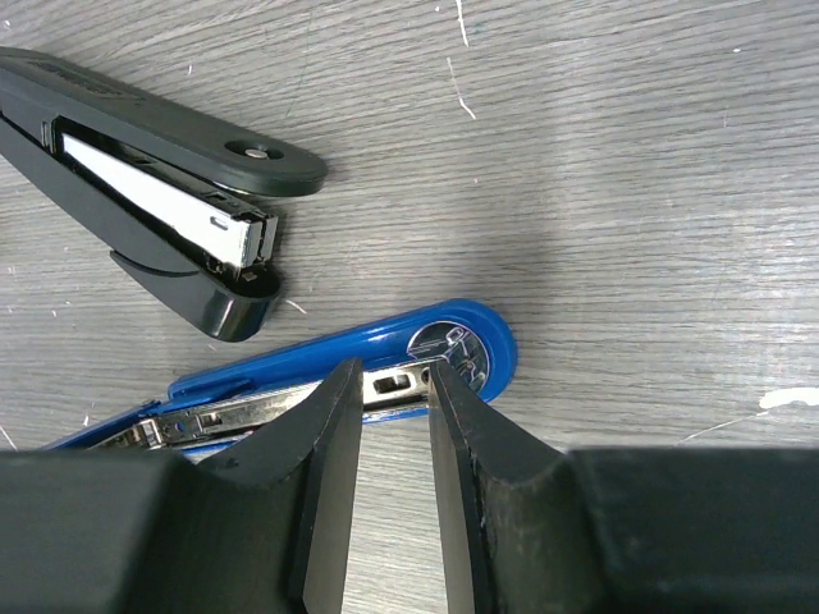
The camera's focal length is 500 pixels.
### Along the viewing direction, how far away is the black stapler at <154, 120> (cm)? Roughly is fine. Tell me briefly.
16 centimeters from the camera.

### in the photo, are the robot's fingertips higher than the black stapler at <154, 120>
Nope.

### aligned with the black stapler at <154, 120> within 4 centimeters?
Nope.

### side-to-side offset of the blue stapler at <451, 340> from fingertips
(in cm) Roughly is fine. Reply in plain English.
2 centimeters to the right to line up with the blue stapler at <451, 340>.

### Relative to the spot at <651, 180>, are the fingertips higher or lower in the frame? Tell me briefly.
The fingertips are lower in the frame.

